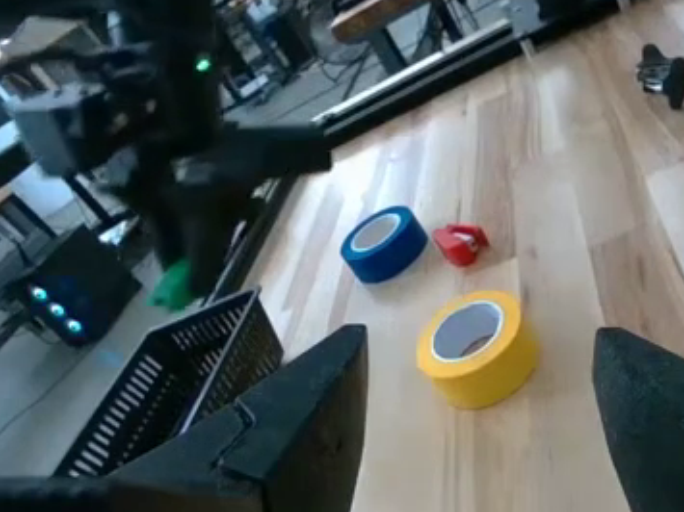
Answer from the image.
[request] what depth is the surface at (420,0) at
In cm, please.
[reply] Approximately 177.1 centimeters.
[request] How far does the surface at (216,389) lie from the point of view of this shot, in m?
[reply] Its depth is about 0.372 meters.
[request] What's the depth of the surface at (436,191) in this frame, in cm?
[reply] Maybe 52.3 centimeters.
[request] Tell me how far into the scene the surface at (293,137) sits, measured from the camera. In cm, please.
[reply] 33.4 centimeters from the camera.
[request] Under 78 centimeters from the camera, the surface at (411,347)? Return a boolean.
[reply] True
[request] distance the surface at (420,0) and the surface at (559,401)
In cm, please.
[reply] Just about 169.9 centimeters.
